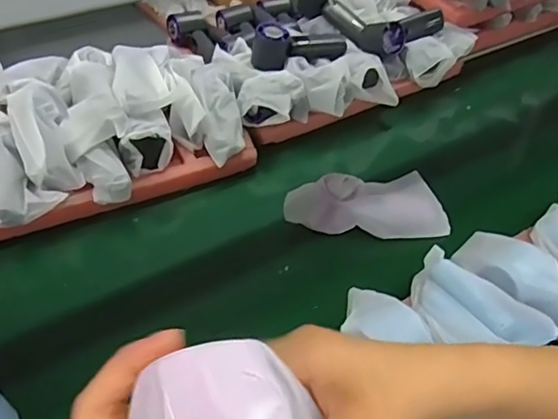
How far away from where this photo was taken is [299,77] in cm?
78.7

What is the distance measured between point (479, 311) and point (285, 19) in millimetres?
690

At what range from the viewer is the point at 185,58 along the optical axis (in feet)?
2.71

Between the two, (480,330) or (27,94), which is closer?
(480,330)

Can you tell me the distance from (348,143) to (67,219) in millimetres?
448

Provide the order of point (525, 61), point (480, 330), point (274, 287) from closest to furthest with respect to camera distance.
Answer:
point (480, 330)
point (274, 287)
point (525, 61)

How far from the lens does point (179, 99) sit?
2.446 feet

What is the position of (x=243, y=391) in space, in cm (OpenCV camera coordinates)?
(-1.3, 6.7, 19.5)

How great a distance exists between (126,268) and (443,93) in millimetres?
602

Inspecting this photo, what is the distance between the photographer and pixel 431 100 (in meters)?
0.93

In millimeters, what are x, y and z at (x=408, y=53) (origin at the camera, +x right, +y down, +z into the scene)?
(210, -254, 876)

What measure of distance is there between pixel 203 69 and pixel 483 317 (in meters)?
0.53

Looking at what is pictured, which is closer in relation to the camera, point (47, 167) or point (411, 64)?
point (47, 167)

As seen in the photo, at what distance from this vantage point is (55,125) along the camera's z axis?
69.3 cm

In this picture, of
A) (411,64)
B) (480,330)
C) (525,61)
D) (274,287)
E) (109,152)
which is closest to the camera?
(480,330)

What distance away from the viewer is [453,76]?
0.94 meters

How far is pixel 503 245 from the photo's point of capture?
0.57 m

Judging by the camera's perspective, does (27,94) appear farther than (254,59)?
No

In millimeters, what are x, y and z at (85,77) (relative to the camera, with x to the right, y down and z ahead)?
(-267, -182, 746)

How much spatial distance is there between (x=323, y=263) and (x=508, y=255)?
203 millimetres

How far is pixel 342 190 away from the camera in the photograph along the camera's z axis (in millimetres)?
649

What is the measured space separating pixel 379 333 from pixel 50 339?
394mm

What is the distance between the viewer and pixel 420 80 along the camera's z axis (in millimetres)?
892
